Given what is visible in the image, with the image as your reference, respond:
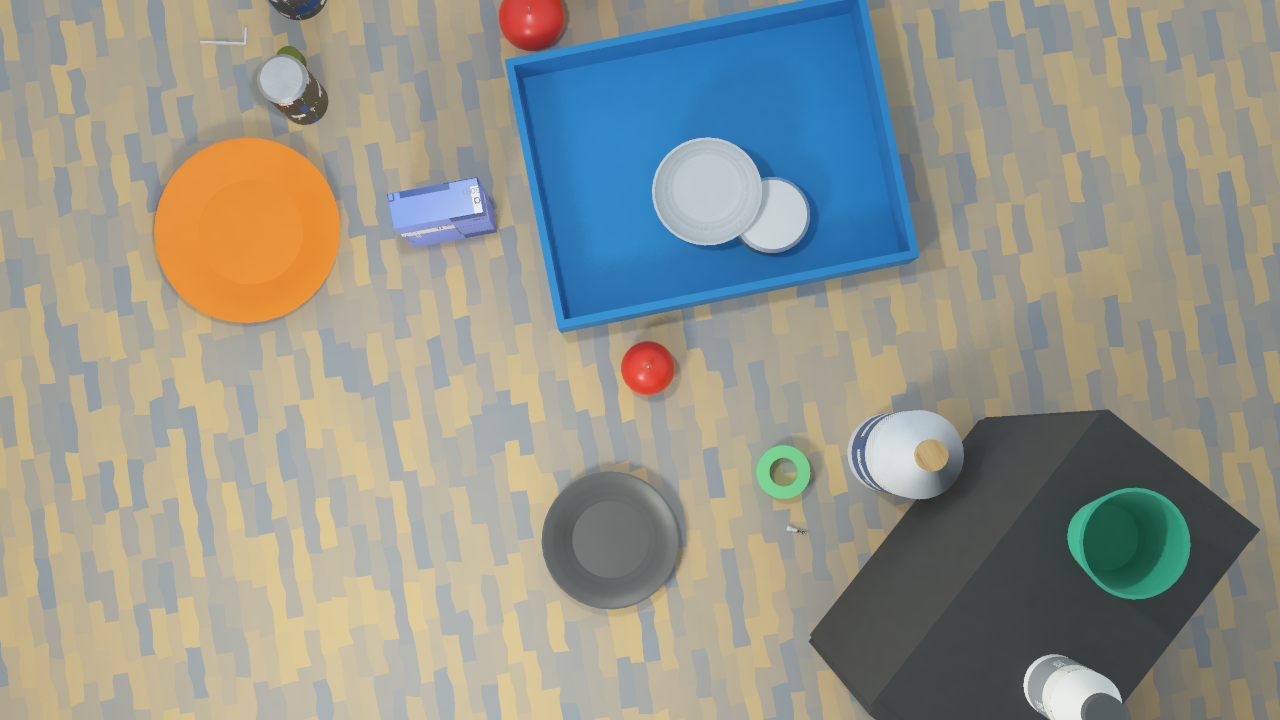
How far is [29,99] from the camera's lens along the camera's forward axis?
198.7 centimetres

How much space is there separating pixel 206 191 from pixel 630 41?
50.6cm

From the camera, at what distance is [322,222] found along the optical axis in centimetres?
196.7

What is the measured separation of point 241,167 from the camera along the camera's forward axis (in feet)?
6.477

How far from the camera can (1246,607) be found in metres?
1.960

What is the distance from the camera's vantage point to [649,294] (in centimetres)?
197.4

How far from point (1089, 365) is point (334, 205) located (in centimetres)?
86.5

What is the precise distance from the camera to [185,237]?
6.466 ft

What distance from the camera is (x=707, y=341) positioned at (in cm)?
197.4

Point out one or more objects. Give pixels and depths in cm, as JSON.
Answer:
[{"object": "cup", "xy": [1131, 542], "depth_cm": 144.1}]

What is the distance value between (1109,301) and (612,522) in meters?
0.612

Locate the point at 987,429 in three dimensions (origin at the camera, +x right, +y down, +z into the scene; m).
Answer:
(0.371, 0.074, 1.876)

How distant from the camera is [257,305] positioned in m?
1.962

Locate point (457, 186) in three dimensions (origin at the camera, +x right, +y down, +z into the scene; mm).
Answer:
(-188, -179, 1809)

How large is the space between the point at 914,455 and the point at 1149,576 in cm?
32.7
